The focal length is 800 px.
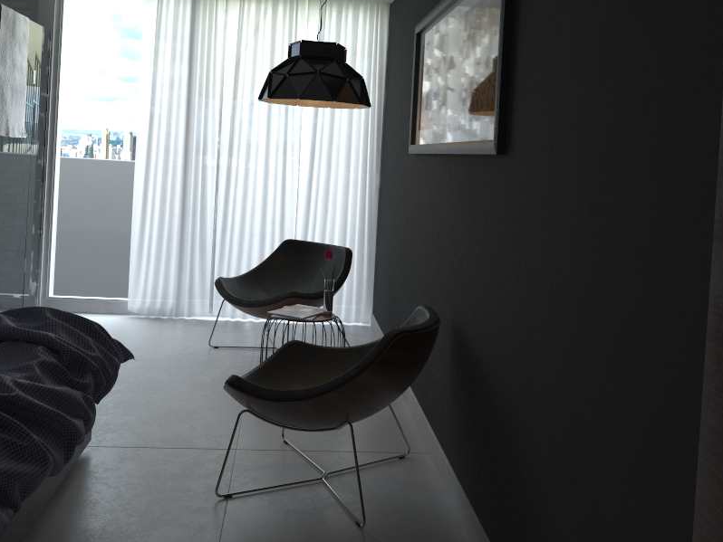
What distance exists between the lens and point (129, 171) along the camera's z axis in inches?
239

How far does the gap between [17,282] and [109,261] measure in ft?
2.42

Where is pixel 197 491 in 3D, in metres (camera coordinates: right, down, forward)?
(-0.62, 0.83, 3.15)

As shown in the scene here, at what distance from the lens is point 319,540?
2.83 metres

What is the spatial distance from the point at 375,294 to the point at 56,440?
12.4 feet

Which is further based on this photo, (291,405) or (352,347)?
(352,347)

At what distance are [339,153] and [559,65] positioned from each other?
4.06 m

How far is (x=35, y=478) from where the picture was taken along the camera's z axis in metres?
2.27

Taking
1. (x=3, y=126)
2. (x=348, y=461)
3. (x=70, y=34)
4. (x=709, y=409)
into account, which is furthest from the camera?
(x=70, y=34)

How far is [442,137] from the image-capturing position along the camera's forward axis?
144 inches

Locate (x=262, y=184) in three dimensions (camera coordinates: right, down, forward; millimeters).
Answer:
(-756, -662, 6073)

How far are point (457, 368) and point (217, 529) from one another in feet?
3.47

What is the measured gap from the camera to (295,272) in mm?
5595

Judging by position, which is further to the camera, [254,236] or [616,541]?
[254,236]

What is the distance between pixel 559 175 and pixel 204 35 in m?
4.42

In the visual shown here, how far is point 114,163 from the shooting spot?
6061mm

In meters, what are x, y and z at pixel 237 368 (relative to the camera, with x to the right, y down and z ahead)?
(-0.73, 0.57, 4.87)

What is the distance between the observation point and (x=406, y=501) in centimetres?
317

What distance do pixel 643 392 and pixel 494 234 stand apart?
1196 mm

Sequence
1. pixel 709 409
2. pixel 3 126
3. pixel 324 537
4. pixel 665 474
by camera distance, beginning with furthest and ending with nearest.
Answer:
pixel 3 126
pixel 324 537
pixel 665 474
pixel 709 409

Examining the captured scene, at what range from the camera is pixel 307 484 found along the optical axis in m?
3.27

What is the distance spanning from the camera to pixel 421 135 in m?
4.24

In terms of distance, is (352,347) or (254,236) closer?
(352,347)
